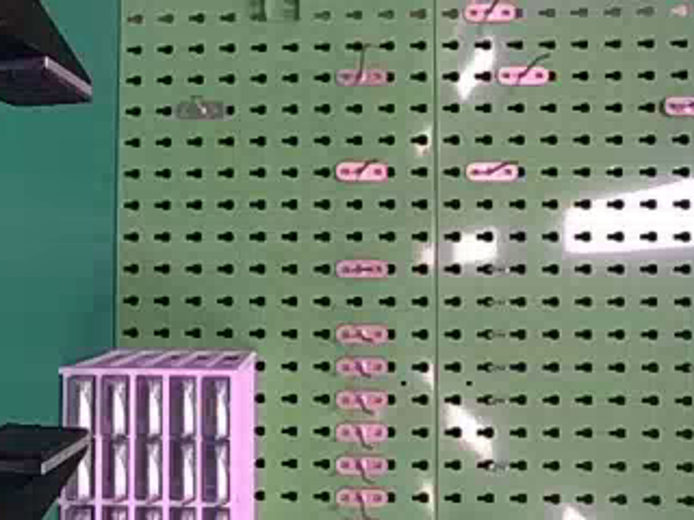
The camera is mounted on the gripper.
[request] How far does point [617, 100] lie from the point of view of this shot? Give it in millimetres.
[reply] 750
[request] Where along the depth axis is point [523, 436], counting from the camera? Give it in millimetres.
[reply] 736
[request] Checking: how far is point [246, 406] from my camera right now? Give it in millimetres.
[reply] 643
[request] Between point [50, 183] and point [489, 167], which is nearer the lens?
[reply] point [50, 183]
